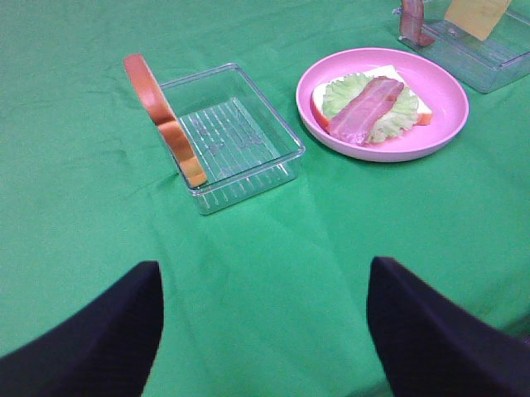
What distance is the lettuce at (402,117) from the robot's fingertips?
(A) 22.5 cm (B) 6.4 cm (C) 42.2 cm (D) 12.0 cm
(C) 42.2 cm
